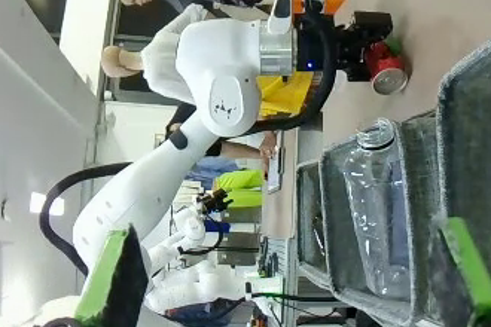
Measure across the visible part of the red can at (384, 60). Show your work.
Physical size ≈ 7.8 cm
Edges: (379, 42), (393, 92)
Size in the image = √((393 - 379)² + (92 - 42)²) = 52 px
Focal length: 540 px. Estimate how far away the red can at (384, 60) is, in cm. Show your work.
Depth = focal length × physical size / size in the image = 540 × 7.8 / 52 = 81.0 cm
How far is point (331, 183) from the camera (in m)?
0.792
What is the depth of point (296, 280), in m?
2.339
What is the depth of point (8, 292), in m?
3.179
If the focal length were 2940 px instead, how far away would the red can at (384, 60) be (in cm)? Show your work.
Depth = focal length × physical size / size in the image = 2940 × 7.8 / 52 = 441.0 cm
